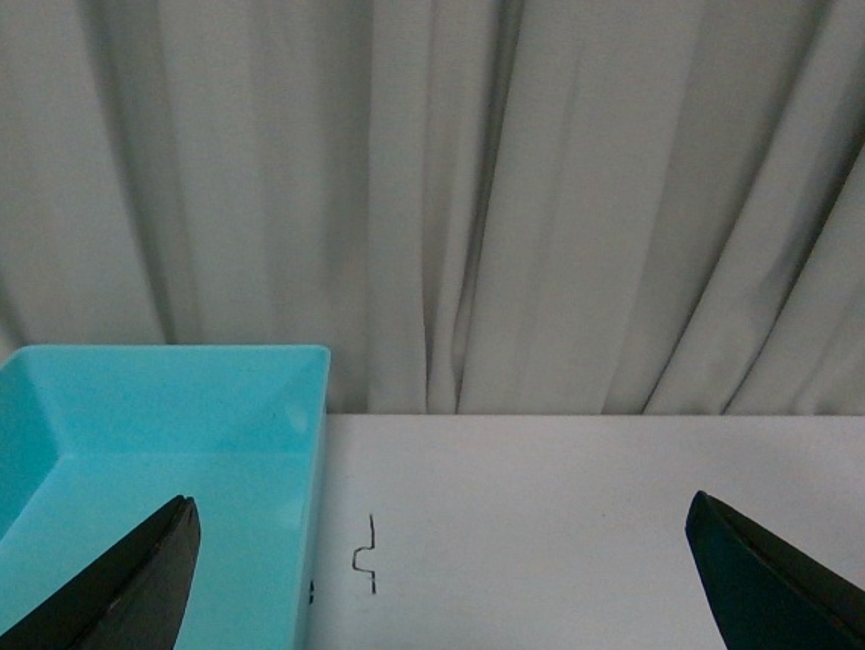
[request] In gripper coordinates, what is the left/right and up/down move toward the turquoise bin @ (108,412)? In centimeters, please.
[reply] 23 cm left and 20 cm down
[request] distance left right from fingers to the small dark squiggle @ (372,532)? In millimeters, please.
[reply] 13 mm left
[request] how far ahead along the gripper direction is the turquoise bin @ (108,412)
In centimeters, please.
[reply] Approximately 33 cm
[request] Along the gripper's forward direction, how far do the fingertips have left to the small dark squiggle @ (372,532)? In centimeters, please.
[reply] Approximately 25 cm
